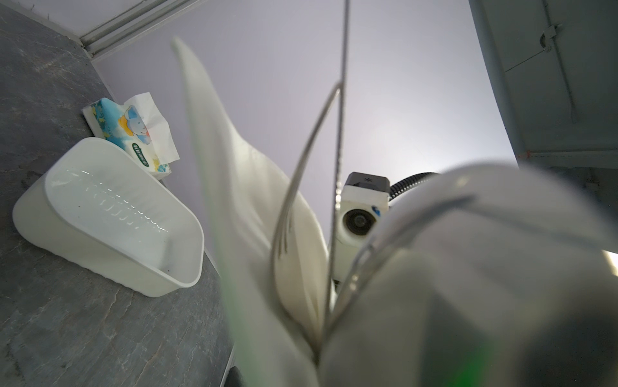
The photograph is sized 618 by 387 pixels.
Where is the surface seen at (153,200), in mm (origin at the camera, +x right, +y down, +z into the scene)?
(-300, 18, 408)

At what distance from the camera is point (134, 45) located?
54.2 cm

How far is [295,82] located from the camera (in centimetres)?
59.5

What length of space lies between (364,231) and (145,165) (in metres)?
0.440

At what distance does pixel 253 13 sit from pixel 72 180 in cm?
51.8

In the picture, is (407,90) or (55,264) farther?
(407,90)

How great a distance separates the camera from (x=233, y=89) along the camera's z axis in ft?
1.912

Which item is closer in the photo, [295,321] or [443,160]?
[295,321]

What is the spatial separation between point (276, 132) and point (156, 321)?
1.509ft

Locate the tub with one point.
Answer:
(110, 214)

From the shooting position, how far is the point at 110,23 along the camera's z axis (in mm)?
502

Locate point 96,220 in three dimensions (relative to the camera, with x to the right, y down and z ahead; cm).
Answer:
(-32.6, 4.3, 32.6)

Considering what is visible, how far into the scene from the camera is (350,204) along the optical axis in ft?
0.437

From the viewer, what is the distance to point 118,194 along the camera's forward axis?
1.239 ft

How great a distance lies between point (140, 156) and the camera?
403mm

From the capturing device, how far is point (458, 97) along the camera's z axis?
0.645m

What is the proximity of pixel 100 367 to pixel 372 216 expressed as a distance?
36.0cm

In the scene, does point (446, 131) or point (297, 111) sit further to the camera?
point (446, 131)
